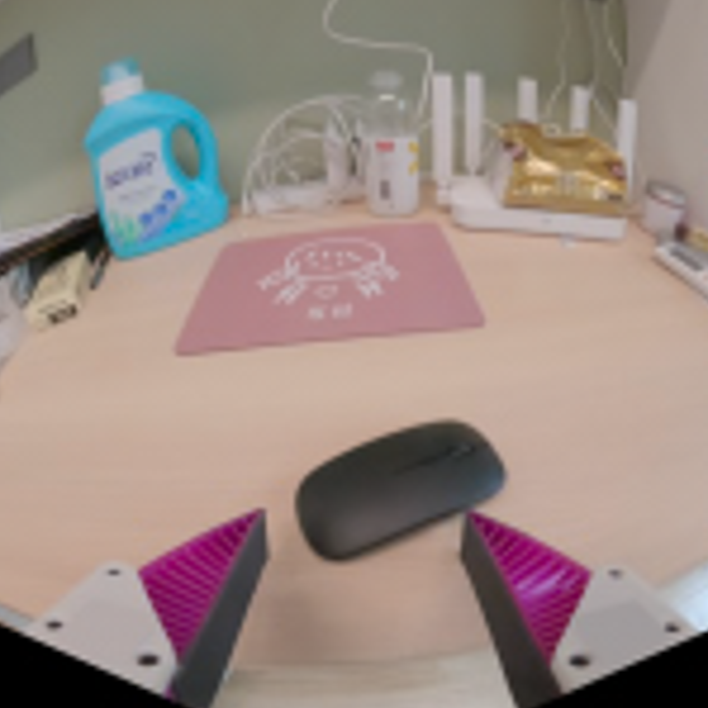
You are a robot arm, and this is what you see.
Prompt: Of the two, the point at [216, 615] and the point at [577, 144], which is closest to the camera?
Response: I'd say the point at [216, 615].

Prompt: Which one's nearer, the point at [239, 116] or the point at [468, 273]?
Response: It looks like the point at [468, 273] is nearer.

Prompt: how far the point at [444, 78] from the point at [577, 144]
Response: 6.7 inches or so.

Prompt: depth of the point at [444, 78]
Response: It's roughly 15.3 inches from the lens.

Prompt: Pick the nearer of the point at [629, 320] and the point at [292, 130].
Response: The nearer one is the point at [629, 320].

